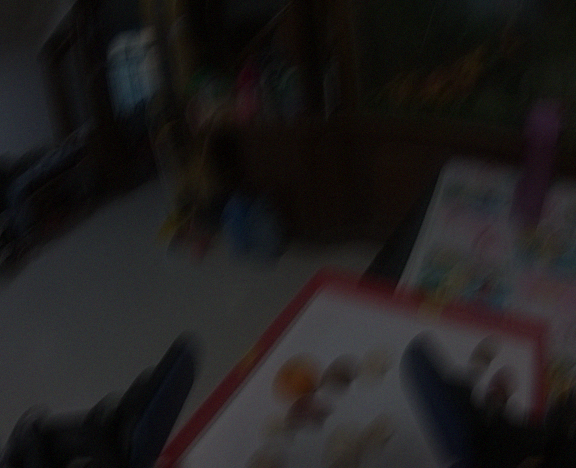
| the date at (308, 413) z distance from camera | 21 cm |
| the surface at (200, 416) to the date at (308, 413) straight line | 9 cm |
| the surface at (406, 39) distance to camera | 117 cm |
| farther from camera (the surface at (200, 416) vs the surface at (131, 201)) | the surface at (131, 201) |
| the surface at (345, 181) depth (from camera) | 160 cm |
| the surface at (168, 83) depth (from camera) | 185 cm |
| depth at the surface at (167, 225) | 228 cm |
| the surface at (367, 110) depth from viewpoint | 142 cm |
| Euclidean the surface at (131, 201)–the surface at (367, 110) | 263 cm |
